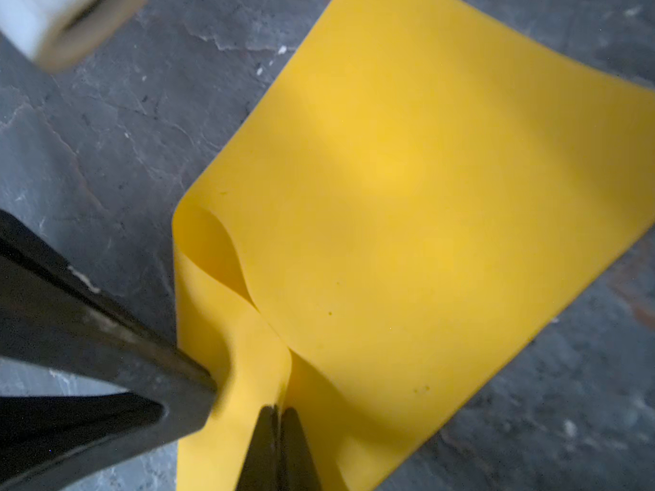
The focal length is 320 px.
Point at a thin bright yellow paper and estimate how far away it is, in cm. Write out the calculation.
Pixel: (442, 173)
Edge pixels: (252, 114), (497, 370)
Size in the image = √((497 − 252)² + (370 − 114)²) = 354 px
Physical size ≈ 9.8 cm
Depth = focal length × physical size / size in the image = 320 × 9.8 / 354 = 8.9 cm
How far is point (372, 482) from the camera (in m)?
0.09
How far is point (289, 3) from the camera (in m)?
0.11
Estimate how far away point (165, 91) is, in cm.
12.4
